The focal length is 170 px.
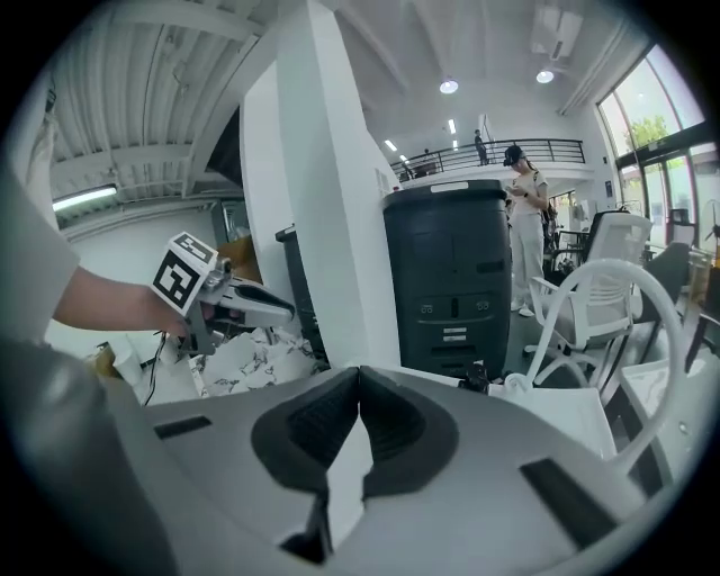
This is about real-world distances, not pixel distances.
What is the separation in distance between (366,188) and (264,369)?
69.1 cm

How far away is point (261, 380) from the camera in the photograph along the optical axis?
489mm

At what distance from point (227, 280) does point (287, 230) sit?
0.809 m

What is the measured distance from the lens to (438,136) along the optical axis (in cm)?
385.4

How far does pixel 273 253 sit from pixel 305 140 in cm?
98.3

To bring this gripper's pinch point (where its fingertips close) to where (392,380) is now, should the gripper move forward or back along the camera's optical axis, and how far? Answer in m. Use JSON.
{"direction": "back", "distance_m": 0.020}

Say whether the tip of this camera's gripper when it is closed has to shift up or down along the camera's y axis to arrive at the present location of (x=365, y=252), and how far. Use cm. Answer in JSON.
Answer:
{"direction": "up", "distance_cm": 14.7}

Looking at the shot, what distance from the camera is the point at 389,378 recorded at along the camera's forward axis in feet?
0.294

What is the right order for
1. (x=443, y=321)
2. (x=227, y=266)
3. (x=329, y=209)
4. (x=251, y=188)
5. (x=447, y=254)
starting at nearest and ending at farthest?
(x=227, y=266), (x=329, y=209), (x=447, y=254), (x=443, y=321), (x=251, y=188)

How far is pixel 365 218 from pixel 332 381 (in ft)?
1.548

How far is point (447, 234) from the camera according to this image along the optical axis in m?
0.576

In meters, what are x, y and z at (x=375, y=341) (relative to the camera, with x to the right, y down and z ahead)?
(0.049, 0.187, 0.546)

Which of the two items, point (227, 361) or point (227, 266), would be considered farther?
point (227, 361)

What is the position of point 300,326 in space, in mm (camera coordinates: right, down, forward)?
(-496, 350, 1359)

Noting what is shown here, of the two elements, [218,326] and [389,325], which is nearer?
[218,326]

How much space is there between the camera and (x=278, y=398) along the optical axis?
62 mm

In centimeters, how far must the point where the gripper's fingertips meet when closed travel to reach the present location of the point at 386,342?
55.1

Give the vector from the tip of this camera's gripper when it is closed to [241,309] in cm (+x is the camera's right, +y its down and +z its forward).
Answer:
(-14.3, -2.1, 8.2)

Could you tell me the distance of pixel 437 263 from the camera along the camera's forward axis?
61.9 cm

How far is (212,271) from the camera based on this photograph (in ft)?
0.590

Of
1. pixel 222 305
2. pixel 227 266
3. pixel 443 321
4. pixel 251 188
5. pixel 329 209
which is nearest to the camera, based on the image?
pixel 222 305

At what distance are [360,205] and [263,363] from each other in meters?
0.926

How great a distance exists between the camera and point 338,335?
568 mm

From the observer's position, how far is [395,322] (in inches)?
27.14

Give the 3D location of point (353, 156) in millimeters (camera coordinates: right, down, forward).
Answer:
(-19, -379, 433)

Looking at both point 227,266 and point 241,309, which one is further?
point 227,266

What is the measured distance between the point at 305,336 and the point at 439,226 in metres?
1.158
